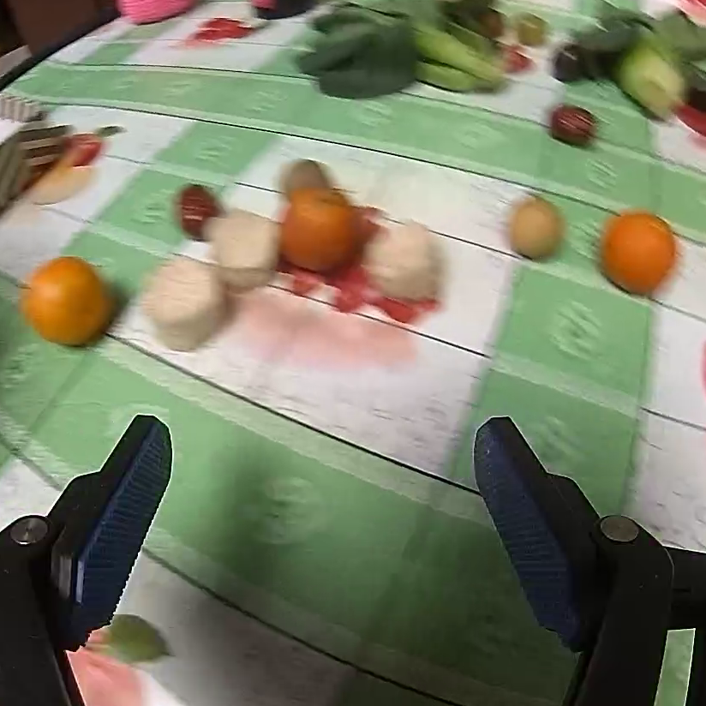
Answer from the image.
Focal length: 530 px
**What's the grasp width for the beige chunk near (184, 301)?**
1.1 inches

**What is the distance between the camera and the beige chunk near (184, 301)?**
7.0 inches

